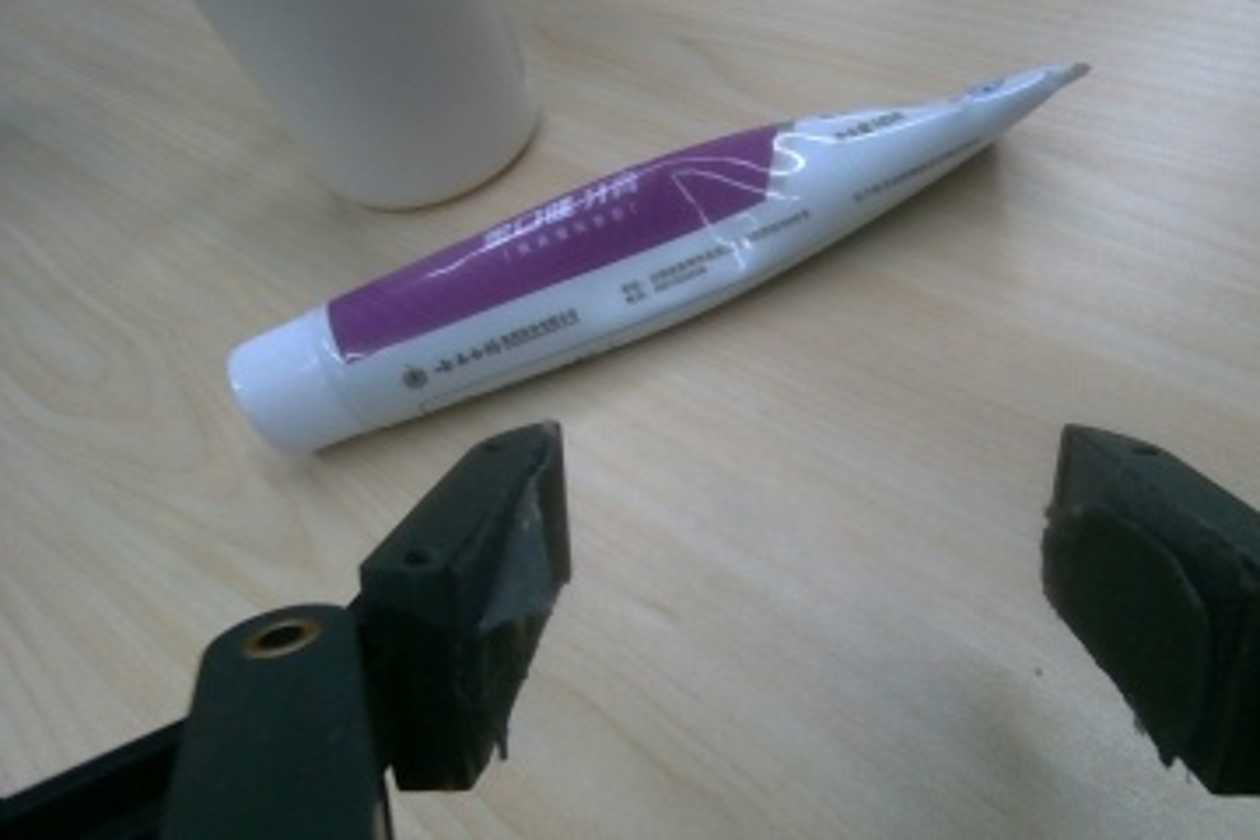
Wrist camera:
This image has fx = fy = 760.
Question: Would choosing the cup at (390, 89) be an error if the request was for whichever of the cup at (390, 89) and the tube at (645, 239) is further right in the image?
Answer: yes

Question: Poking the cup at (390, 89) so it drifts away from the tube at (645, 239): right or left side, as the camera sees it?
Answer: right

